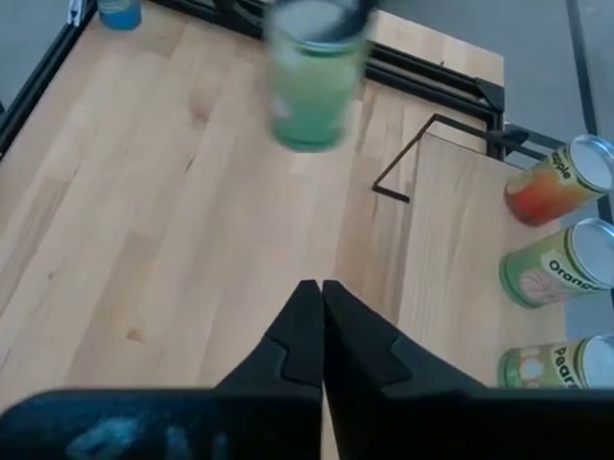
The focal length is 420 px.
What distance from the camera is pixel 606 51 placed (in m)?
2.637

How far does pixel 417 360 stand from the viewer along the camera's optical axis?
2.54 inches

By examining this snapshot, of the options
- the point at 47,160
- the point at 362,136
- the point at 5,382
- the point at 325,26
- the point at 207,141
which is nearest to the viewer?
the point at 325,26

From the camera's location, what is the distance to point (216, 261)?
0.550 m

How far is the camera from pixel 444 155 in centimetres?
53.9

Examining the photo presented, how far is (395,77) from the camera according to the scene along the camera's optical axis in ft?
2.509

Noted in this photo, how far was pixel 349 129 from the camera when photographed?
704 millimetres

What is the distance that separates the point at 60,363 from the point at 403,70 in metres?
0.726

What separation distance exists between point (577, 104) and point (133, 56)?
2479 millimetres

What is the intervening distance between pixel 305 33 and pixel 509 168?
1.333 feet

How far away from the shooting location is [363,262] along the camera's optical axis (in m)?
0.615

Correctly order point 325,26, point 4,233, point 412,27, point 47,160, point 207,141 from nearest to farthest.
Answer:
point 325,26
point 4,233
point 47,160
point 207,141
point 412,27

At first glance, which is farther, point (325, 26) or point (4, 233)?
point (4, 233)

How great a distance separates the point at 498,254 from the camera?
0.502 meters

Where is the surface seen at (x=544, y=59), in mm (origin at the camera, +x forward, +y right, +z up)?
(2435, 1332, 964)

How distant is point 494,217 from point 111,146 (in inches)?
20.39

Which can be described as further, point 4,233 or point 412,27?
point 412,27

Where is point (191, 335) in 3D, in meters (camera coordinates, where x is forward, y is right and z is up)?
(0.504, -0.144, -0.131)

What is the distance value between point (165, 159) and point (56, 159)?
0.478ft

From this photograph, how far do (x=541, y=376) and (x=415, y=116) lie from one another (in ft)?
1.638

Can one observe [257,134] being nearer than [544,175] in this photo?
No

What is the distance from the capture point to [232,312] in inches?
20.85

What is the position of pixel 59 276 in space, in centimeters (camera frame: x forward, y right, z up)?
(48.2, -30.4, -5.7)
